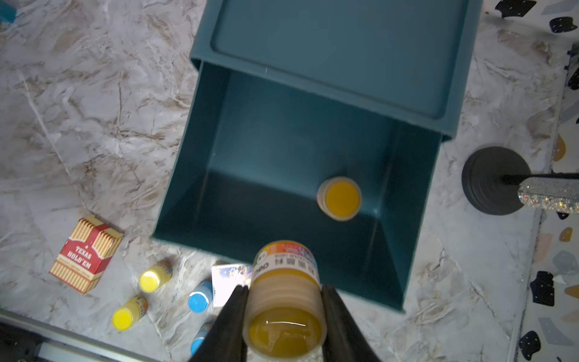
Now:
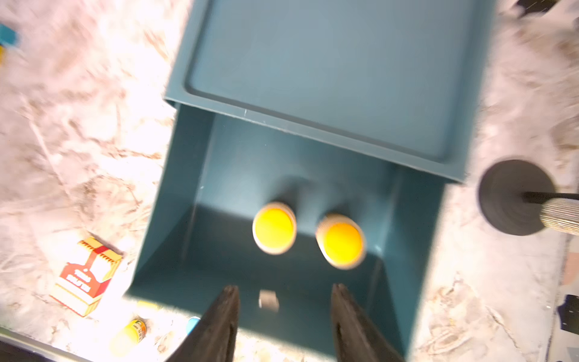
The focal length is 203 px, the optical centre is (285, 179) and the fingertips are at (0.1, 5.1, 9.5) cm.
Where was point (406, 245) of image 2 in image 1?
[402, 204]
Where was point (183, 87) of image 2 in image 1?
[210, 46]
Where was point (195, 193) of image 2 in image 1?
[208, 159]
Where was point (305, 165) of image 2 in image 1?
[310, 134]
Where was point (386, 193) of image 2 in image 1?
[383, 160]
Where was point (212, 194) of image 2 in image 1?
[224, 160]
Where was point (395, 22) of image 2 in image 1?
out of view
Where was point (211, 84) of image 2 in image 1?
[235, 45]
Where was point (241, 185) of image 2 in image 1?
[251, 153]
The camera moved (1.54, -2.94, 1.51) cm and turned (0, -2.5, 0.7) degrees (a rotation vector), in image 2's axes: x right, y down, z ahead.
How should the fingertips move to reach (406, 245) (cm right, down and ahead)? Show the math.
In image 1: (402, 204)
Lens distortion: small
Corrected for the turn = (402, 204) rotated by (0, 2.5, -0.7) degrees = (414, 203)
Shift in y = 203 - 245 = -42 px
Pixels from centre = 203 - 179 = 24 px
Depth = (focal length * move down - pixels from centre * move ahead) / shift = (203 * (-2.94) - 24 * 1.51) / (-42) = (-596.82 - 36.24) / (-42) = -633.06 / (-42) = 15.1 cm
Right of the camera: about 9.0 cm
Down from the camera: about 4.5 cm
Offset = (right, down, depth) - fingertips = (9.0, 4.5, 15.1) - (0.1, 5.1, 9.5) = (8.9, -0.6, 5.6) cm
Between the fingers? no
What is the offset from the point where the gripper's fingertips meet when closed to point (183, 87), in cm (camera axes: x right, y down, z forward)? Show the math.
In image 1: (210, 46)
Lens distortion: small, but non-square pixels can throw off triangulation
Depth by eye: about 12.2 cm
Right of the camera: about -6.1 cm
Down from the camera: about -5.2 cm
Offset = (right, down, depth) - fingertips = (-6.1, -5.2, 12.2) - (0.1, 5.1, 9.5) = (-6.2, -10.3, 2.7) cm
Between the fingers? no
